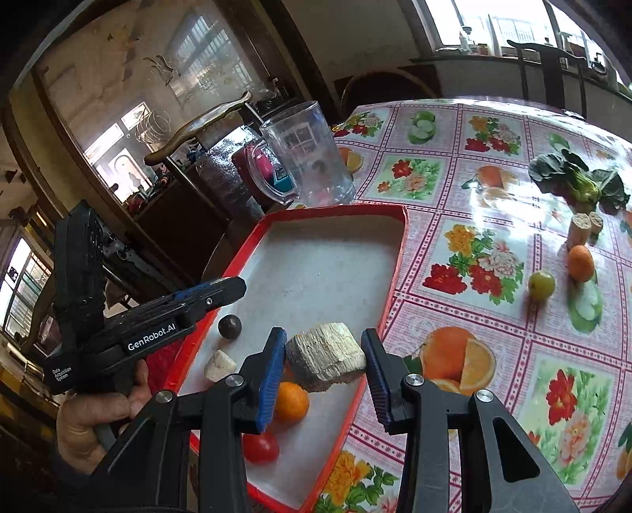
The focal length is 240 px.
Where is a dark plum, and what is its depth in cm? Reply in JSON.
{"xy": [229, 326], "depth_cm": 24.6}
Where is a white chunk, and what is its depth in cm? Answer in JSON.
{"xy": [219, 366], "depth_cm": 20.6}
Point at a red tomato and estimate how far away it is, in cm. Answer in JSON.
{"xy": [261, 446], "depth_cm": 14.4}
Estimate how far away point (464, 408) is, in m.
0.064
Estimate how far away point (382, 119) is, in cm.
37.6
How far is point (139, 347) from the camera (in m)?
0.101
